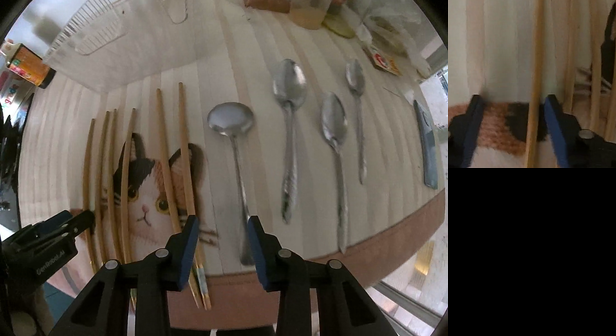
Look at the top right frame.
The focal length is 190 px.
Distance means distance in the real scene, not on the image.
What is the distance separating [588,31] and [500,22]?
68mm

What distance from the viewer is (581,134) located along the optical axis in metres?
0.081

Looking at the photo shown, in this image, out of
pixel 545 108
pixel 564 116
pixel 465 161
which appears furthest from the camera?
pixel 545 108

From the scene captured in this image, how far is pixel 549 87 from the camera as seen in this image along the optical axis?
132 mm

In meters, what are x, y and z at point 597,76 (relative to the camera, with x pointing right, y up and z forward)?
(0.050, 0.004, 0.133)

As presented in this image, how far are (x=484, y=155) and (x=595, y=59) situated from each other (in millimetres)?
110

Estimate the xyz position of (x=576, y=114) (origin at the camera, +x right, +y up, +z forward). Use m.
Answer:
(0.033, -0.024, 0.136)

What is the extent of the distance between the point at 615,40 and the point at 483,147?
13.1 cm

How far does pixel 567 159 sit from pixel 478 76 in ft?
0.289

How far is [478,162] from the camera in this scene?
0.425ft

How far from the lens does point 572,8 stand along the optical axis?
0.434 ft

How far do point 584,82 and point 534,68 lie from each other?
0.129 ft

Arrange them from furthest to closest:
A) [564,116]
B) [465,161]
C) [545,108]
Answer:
[545,108]
[564,116]
[465,161]

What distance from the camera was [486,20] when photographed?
0.418 feet

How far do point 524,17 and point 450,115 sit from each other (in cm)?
9.3

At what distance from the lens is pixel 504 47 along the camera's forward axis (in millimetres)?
131

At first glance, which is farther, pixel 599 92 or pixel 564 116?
pixel 599 92

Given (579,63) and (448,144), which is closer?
(448,144)

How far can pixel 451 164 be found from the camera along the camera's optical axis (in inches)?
2.54

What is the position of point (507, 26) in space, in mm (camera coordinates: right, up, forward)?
(-18, 42, 130)

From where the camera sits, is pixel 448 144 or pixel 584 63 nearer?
pixel 448 144

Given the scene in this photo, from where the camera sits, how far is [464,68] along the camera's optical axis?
5.06 inches

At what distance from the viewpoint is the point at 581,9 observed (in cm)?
13.5
